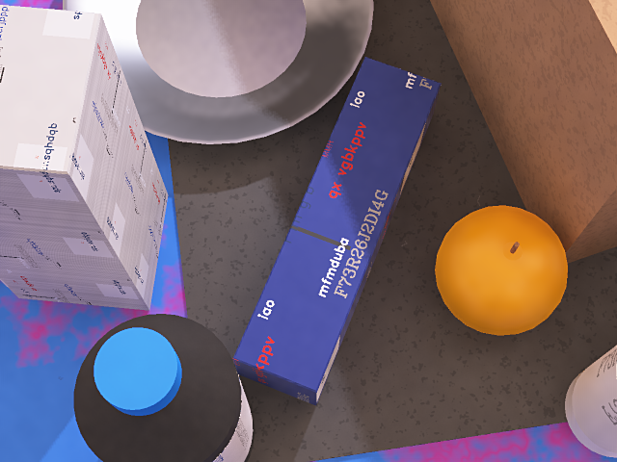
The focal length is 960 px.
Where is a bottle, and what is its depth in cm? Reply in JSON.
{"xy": [162, 395], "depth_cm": 34.0}
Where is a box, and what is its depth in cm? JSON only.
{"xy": [73, 166], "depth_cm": 35.2}
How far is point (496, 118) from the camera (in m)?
0.542
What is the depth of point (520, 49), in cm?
47.6
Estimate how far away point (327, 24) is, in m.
0.572
